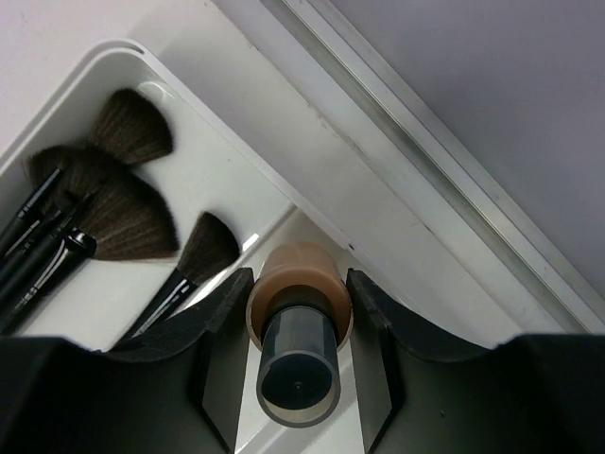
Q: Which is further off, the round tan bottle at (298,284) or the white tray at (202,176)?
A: It would be the white tray.
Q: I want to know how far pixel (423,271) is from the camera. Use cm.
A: Approximately 19.2 centimetres.
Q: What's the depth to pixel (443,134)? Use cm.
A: 20.6 centimetres from the camera.
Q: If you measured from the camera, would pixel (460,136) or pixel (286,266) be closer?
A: Pixel (286,266) is closer to the camera.
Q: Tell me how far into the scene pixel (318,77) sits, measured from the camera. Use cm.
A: Its depth is about 20.4 centimetres.
